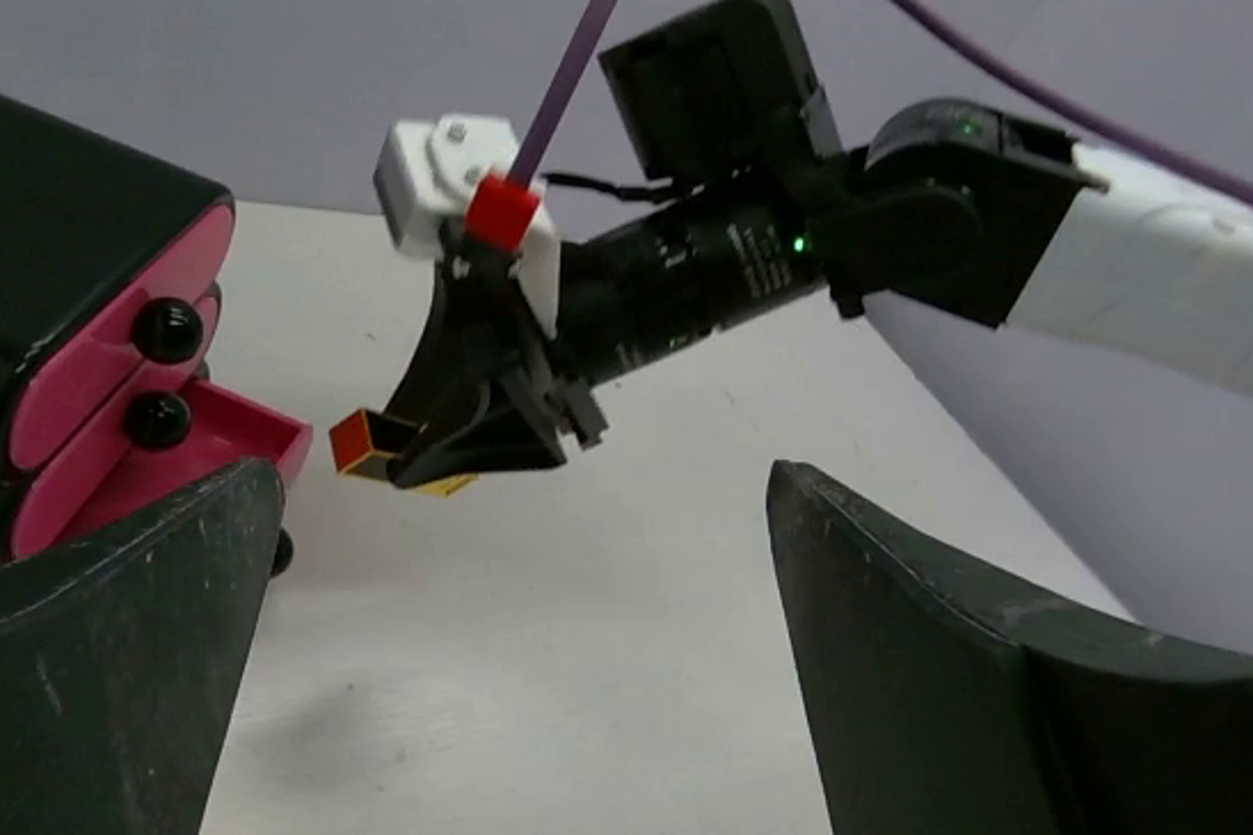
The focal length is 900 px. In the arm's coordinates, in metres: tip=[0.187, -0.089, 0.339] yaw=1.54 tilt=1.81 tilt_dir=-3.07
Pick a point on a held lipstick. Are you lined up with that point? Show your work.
Held lipstick: pixel (387, 447)
Spot straight below the gripper: below the image
Error right in the image: about -0.009 m
Error up in the image: about 0.191 m
Image right, in the arm's axes = (cos(yaw), sin(yaw)) = (cos(1.54), sin(1.54)) = (0.031, 1.000)
Image up, in the arm's axes = (-sin(yaw), cos(yaw)) = (-1.000, 0.031)
Move = error right * image right + error up * image up = -0.009 * (0.031, 1.000) + 0.191 * (-1.000, 0.031) = (-0.191, -0.003) m
New position = tip + move = (0.187, -0.089) + (-0.191, -0.003) = (-0.004, -0.092) m
Length of the move = sqrt((-0.191)^2 + (-0.003)^2) = 0.191 m
Lined up (within 0.02 m)? 0.191 >= 0.02, so no
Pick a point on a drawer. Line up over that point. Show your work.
Drawer: pixel (216, 440)
Spot straight below the gripper: below the image
Error right in the image: about -0.097 m
Error up in the image: about 0.296 m
Image right, in the arm's axes = (cos(yaw), sin(yaw)) = (cos(1.54), sin(1.54)) = (0.031, 1.000)
Image up, in the arm's axes = (-sin(yaw), cos(yaw)) = (-1.000, 0.031)
Move = error right * image right + error up * image up = -0.097 * (0.031, 1.000) + 0.296 * (-1.000, 0.031) = (-0.299, -0.088) m
New position = tip + move = (0.187, -0.089) + (-0.299, -0.088) = (-0.112, -0.177) m
Length of the move = sqrt((-0.299)^2 + (-0.088)^2) = 0.312 m
Lined up before moving (within 0.02 m)? 0.312 >= 0.02, so no
